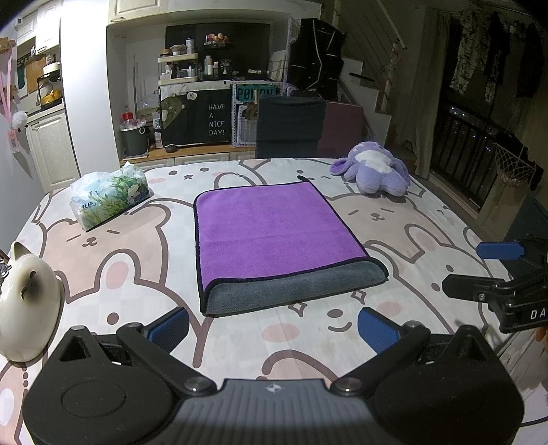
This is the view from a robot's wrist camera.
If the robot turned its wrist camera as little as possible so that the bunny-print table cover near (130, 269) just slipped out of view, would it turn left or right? right
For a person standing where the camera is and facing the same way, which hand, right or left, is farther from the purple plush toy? left
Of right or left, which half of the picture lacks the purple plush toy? left
